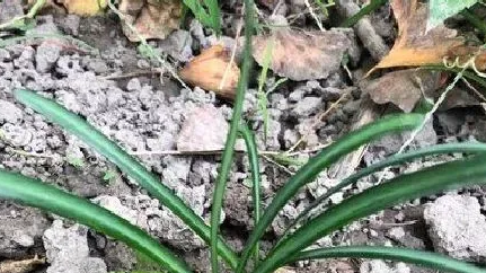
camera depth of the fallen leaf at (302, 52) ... 65 centimetres.
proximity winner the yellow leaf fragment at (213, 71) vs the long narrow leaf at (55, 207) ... The long narrow leaf.
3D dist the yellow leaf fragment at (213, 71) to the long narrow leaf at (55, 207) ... 19 centimetres.
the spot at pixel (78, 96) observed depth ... 62 centimetres.
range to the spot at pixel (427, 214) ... 58 centimetres.
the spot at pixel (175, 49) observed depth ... 65 centimetres.
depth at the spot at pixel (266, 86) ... 64 centimetres.
